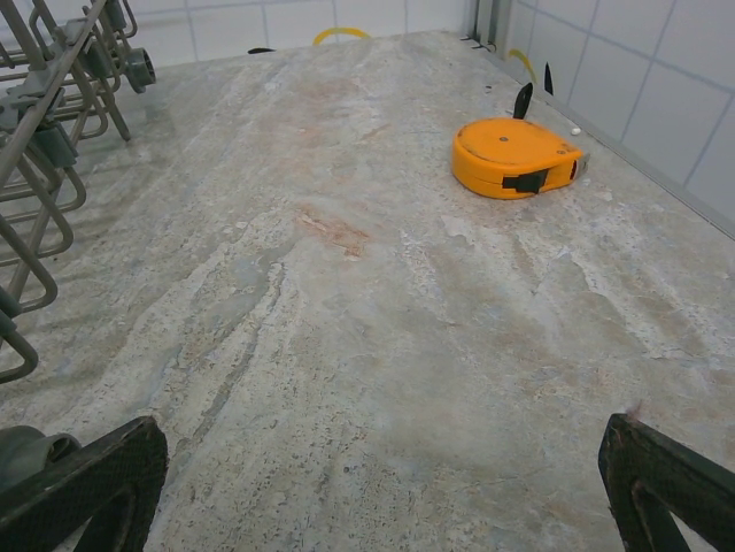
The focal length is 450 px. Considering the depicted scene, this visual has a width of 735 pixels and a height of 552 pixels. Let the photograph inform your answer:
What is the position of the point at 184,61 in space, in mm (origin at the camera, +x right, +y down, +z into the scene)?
(-194, -223, 462)

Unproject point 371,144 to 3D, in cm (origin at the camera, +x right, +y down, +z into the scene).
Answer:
(0.0, -8.6, 29.3)

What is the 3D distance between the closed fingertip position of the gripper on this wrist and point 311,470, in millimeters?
58

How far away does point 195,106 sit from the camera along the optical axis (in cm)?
35.0

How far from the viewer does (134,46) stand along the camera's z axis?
438 millimetres

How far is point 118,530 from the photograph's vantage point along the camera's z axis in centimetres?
8.1

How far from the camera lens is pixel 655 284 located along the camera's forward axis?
193 mm

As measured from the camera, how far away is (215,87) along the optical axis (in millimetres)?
376

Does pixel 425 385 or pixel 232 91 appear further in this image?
pixel 232 91

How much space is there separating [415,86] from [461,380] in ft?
0.89

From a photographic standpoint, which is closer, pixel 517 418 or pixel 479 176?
pixel 517 418

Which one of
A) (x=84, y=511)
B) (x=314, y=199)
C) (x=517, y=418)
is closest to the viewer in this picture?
(x=84, y=511)

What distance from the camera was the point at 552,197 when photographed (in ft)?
0.80

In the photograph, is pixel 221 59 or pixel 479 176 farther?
pixel 221 59

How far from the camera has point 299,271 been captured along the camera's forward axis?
0.684 ft

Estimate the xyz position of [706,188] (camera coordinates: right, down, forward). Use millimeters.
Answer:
(224, -59, 296)

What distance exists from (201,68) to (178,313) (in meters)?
0.31

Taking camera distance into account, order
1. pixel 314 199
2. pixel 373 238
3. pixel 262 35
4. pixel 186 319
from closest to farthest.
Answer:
1. pixel 186 319
2. pixel 373 238
3. pixel 314 199
4. pixel 262 35

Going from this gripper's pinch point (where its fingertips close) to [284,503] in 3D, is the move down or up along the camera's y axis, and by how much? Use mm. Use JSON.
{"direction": "down", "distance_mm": 34}

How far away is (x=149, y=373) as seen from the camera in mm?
171

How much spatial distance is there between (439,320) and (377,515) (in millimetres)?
79

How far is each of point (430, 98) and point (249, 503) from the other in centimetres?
30.3

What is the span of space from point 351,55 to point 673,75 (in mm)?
262

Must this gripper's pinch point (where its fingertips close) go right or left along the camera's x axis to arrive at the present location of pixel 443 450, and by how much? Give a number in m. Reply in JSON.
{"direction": "right", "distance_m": 0.021}

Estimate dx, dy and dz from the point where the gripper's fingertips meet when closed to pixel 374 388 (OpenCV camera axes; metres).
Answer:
(-0.001, 0.006, 0.068)

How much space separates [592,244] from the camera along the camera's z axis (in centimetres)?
21.4

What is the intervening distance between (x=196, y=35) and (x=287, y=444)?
44.9 cm
